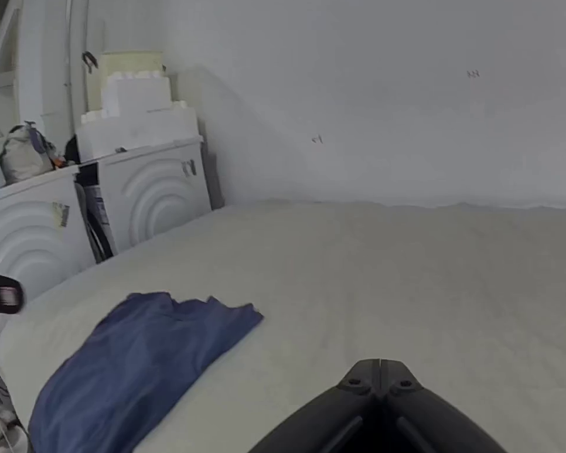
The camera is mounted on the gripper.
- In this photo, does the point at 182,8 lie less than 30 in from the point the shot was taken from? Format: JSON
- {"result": false}
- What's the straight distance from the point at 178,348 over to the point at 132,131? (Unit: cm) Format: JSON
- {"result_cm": 109.2}
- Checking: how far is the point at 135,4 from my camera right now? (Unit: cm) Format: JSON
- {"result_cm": 185.1}
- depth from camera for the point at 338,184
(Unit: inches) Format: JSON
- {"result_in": 53.2}
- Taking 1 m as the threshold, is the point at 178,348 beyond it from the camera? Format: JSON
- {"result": false}
